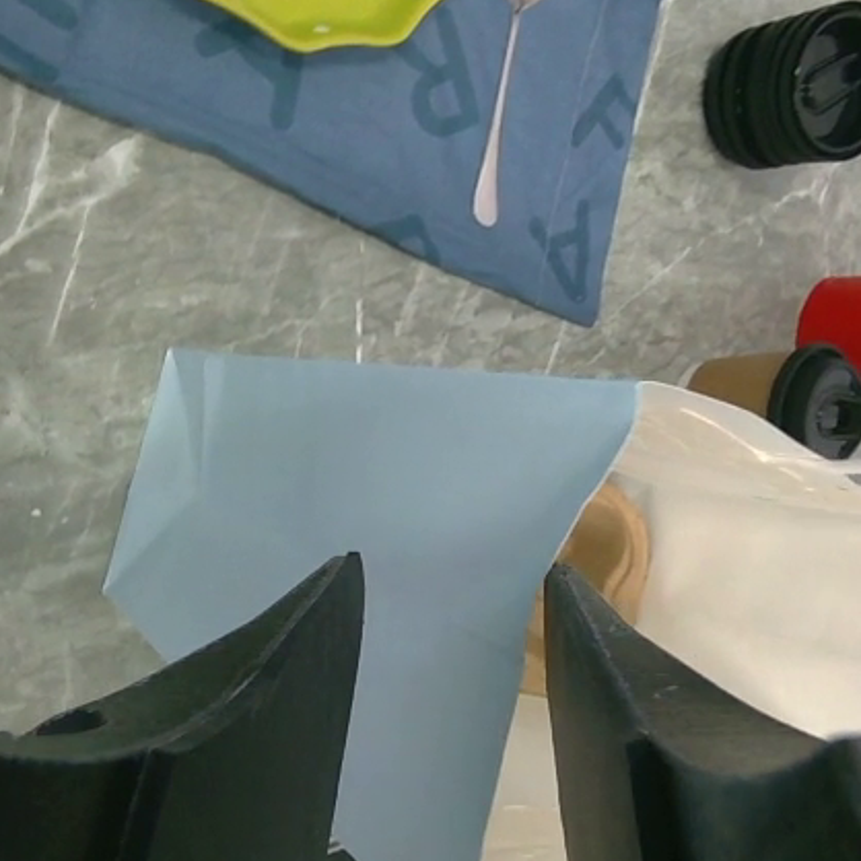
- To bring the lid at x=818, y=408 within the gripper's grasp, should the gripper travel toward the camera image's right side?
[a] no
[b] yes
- [b]
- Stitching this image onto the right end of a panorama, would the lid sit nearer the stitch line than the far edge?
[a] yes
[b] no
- [b]
